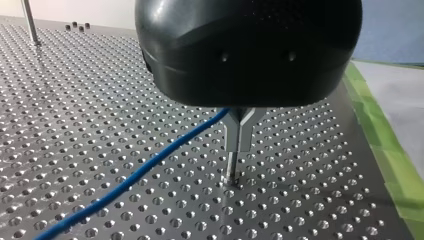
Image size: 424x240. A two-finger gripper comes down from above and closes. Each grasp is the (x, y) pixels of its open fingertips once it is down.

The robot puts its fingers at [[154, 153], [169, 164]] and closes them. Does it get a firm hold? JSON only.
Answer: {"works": true}

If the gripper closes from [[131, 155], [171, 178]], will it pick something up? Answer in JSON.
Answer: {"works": true}

